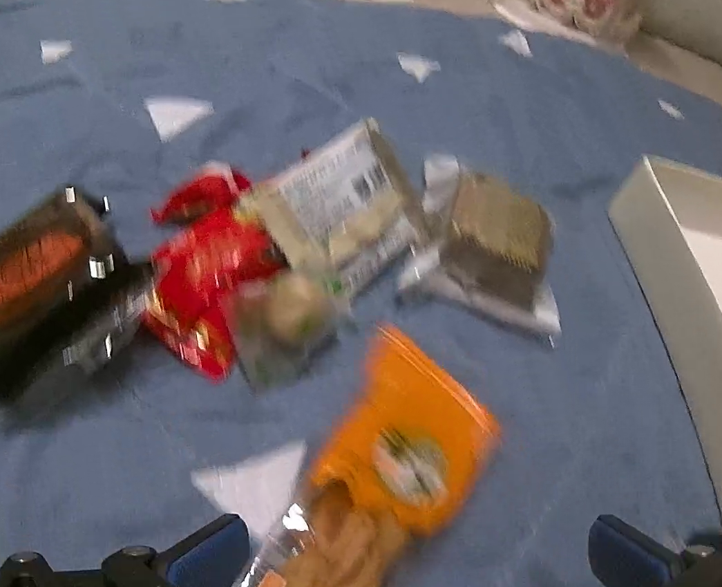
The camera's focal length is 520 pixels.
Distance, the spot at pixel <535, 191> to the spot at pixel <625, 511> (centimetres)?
19.7 cm

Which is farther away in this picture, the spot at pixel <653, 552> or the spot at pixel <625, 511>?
the spot at pixel <625, 511>

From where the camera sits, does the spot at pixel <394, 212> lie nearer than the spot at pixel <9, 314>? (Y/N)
N

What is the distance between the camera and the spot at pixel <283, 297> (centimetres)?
19.0 cm

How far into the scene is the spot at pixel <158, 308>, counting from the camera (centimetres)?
18.7 cm

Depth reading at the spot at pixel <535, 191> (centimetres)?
30.6 cm

